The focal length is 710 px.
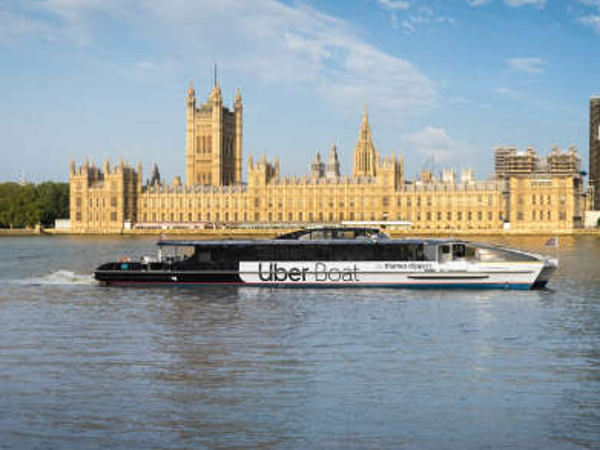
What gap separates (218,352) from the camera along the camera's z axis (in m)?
18.9

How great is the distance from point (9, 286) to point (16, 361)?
2044 cm

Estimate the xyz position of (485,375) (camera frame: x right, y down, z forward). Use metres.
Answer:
(4.19, 3.40, 15.89)

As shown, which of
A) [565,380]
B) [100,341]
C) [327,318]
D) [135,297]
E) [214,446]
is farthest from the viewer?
[135,297]

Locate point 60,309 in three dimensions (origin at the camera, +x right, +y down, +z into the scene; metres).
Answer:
(-9.07, 3.21, 27.75)

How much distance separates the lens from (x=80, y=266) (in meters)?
52.0

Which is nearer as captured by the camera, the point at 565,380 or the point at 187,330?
the point at 565,380

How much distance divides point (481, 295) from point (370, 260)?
5734 millimetres

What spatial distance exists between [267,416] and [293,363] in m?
4.50

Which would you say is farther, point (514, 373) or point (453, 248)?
point (453, 248)

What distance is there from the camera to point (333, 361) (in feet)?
57.3

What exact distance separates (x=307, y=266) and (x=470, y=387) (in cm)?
2005

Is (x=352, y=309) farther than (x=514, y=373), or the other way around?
(x=352, y=309)

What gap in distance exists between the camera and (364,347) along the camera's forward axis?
19.2m

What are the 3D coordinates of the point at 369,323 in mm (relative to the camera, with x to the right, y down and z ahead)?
(2282, 3238, 23416)

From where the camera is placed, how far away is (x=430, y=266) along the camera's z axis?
1314 inches

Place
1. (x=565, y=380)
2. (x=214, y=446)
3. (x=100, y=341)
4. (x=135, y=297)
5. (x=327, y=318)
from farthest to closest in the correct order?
(x=135, y=297), (x=327, y=318), (x=100, y=341), (x=565, y=380), (x=214, y=446)

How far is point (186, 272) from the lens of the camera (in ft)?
115

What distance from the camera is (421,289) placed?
33178 millimetres

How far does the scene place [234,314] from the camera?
2618 centimetres

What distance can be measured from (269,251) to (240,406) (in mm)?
21519

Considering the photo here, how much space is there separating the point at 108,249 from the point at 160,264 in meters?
47.0

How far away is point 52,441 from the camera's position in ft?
38.7
